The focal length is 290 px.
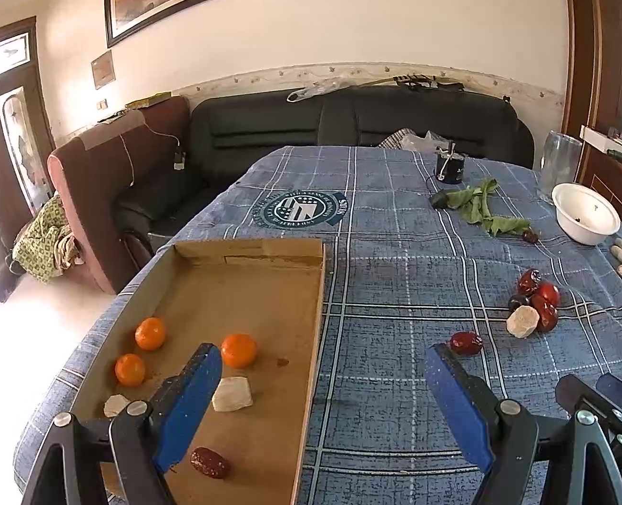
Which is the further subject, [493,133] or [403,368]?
[493,133]

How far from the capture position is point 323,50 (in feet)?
4.324

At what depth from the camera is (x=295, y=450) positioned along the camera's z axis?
0.180 m

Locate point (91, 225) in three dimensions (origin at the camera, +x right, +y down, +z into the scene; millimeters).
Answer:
(-1097, -150, 1160)

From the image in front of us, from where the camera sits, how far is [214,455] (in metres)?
0.165

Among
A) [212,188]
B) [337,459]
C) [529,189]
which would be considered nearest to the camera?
[337,459]

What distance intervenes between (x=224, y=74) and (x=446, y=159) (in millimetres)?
1579

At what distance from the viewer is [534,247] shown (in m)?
0.346

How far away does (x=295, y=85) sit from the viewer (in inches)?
57.25

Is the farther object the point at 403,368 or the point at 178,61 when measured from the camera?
the point at 178,61

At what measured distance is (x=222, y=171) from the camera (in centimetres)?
148.5

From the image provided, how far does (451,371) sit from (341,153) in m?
0.659

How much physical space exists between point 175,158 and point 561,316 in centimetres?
173.9

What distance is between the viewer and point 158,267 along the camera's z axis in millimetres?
328

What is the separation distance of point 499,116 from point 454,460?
1.431m

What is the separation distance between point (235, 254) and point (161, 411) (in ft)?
0.969

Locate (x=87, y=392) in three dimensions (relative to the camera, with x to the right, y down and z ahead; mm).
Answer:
(-208, 125, 188)

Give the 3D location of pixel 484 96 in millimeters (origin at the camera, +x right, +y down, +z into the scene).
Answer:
(825, -771, 1097)

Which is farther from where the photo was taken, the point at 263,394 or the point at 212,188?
the point at 212,188

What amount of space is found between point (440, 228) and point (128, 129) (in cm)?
155.4

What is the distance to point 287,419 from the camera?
0.202 meters

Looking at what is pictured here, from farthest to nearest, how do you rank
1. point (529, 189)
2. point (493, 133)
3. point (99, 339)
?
point (493, 133) > point (529, 189) > point (99, 339)

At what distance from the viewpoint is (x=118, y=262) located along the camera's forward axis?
54.05 inches
